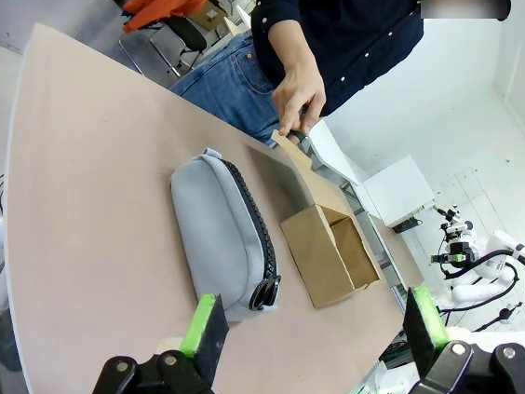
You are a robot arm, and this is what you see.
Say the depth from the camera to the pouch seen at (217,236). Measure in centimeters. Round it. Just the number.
37
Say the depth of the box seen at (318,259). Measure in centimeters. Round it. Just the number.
62
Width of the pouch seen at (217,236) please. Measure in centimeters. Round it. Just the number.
10
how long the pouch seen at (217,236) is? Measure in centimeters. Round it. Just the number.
21
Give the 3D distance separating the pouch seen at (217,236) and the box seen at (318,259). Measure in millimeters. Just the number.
291
